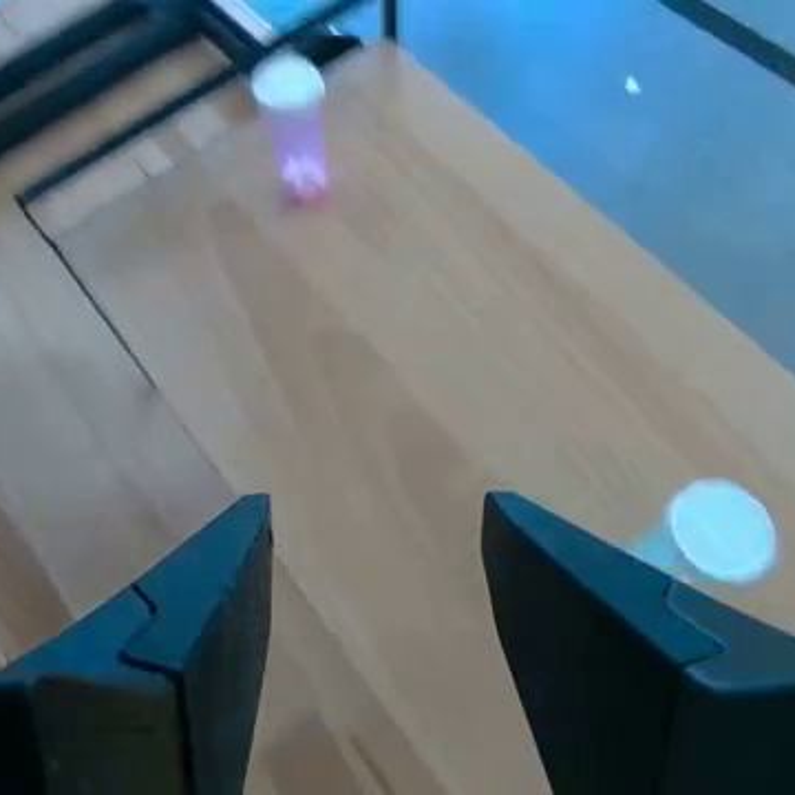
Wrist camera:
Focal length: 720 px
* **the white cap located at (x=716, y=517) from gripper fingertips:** 12.5 centimetres
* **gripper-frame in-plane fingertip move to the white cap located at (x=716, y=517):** 9.5 centimetres to the right, 4.1 centimetres down
